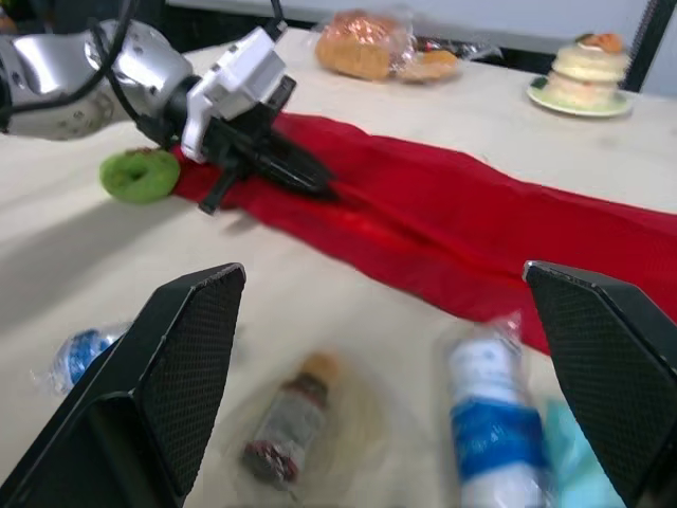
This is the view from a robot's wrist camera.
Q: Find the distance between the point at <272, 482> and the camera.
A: ~17.3 cm
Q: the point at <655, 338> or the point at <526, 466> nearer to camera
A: the point at <655, 338>
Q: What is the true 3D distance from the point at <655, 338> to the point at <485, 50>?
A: ~75.6 cm
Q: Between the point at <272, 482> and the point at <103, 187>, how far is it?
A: ~31.1 cm
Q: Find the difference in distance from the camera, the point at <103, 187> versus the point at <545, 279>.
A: ~27.5 cm
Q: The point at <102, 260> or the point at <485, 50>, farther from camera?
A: the point at <485, 50>
